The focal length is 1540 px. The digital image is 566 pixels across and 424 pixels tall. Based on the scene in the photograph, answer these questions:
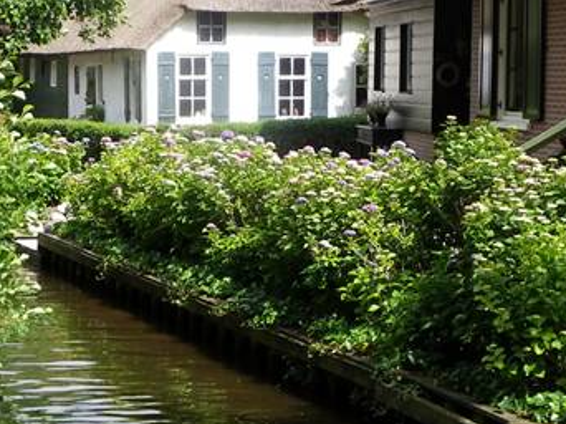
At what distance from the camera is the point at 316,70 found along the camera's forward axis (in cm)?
4636

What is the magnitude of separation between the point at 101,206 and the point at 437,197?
33.6 feet

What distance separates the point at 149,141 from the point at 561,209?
10838 millimetres

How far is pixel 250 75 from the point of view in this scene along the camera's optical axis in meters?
45.6

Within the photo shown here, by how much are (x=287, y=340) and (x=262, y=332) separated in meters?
0.70

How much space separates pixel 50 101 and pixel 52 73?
1.05 m

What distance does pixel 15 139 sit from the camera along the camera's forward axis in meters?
13.6

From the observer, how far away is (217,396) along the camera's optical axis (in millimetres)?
14373

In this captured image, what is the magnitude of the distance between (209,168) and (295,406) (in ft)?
16.1

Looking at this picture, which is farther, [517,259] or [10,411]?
[10,411]

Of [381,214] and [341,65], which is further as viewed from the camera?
[341,65]

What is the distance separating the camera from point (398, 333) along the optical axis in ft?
40.8

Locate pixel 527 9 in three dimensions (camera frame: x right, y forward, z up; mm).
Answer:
(3603, 22667, 2992)

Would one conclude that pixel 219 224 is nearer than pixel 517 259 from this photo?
No

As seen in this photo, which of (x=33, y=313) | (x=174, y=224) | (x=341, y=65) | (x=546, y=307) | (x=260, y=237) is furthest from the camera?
(x=341, y=65)

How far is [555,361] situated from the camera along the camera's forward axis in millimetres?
11081

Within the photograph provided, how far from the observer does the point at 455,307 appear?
11.9 meters

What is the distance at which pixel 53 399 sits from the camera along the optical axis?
554 inches

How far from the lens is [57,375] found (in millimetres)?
15389

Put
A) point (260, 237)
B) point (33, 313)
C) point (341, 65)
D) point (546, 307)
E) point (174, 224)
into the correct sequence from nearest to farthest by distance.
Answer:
point (546, 307) < point (33, 313) < point (260, 237) < point (174, 224) < point (341, 65)

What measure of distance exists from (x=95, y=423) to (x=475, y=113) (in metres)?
13.2

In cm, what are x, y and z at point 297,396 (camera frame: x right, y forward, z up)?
(13, 1437, -172)

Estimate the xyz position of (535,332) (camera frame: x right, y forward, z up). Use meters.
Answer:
(1.76, 10.72, -0.84)
